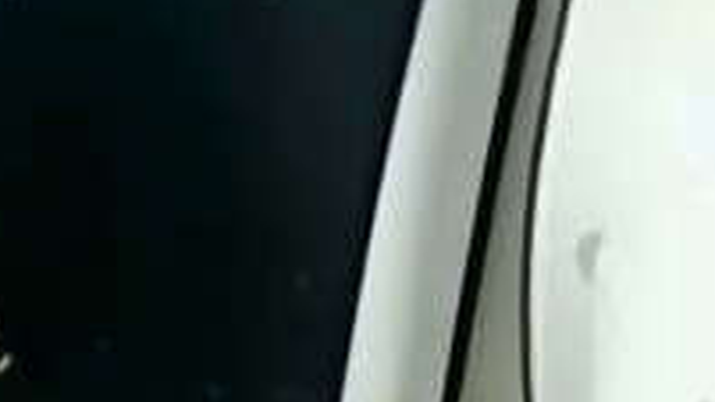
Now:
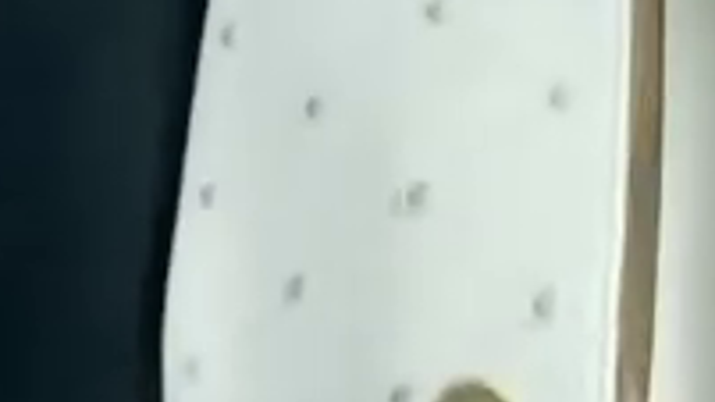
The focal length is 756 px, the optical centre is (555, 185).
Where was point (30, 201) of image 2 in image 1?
[81, 268]
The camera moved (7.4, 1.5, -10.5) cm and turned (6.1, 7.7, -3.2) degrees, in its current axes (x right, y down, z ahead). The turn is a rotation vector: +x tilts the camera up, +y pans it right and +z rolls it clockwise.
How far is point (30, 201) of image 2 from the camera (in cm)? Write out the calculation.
Same point in image 1: (81, 268)
Lens distortion: too large to triangulate
Depth by eye ≈ 20.1 cm
